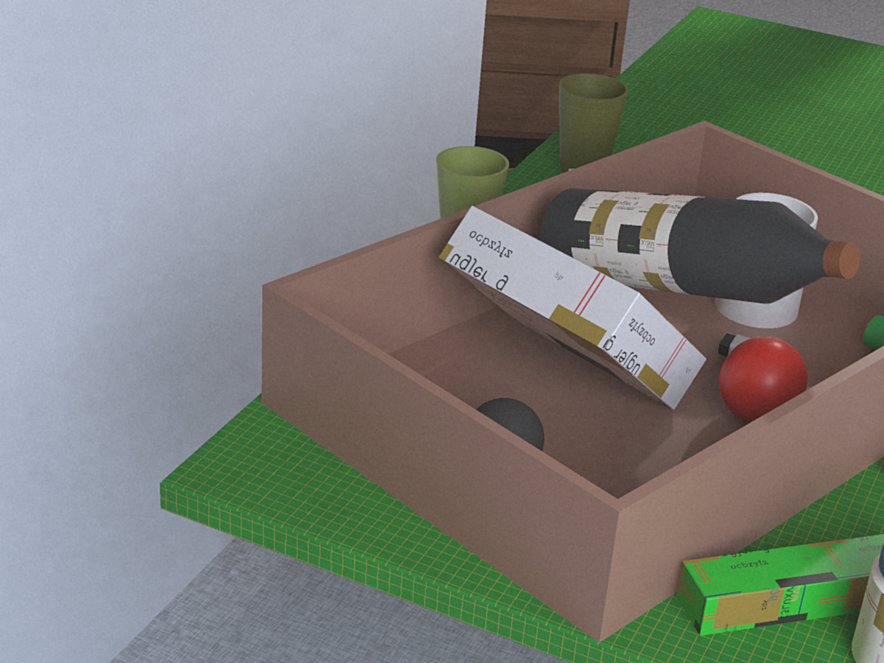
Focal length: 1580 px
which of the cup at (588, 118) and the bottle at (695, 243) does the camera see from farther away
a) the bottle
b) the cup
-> b)
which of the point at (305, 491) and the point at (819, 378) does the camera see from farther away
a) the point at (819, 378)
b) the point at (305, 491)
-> a)
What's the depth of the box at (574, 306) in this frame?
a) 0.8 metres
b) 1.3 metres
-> b)
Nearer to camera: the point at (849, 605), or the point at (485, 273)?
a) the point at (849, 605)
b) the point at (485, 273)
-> a)
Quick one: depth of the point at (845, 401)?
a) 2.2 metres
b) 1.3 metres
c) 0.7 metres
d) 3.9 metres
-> b)
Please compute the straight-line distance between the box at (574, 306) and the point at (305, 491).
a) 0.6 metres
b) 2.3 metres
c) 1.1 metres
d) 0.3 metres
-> d)
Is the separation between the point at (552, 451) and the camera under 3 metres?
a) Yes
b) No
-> a)
